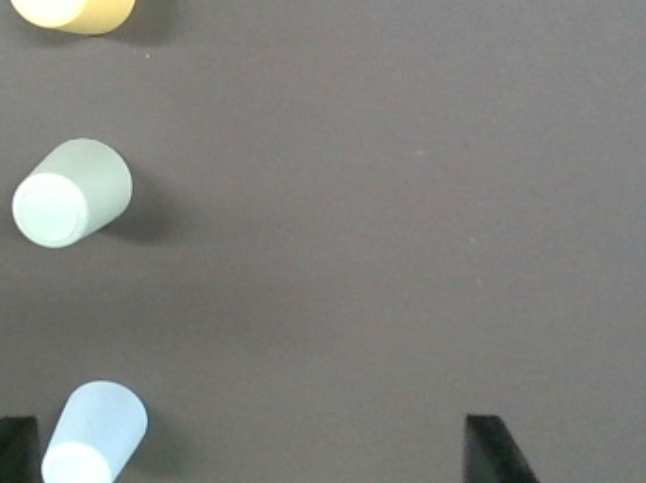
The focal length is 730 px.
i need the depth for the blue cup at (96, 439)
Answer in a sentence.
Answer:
Seen from the camera, the blue cup at (96, 439) lies at a depth of 0.587 m.
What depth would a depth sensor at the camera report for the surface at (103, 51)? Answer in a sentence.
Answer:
The distance from the camera to the surface at (103, 51) comes out to 0.555 m.
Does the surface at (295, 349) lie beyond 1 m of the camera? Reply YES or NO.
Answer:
NO
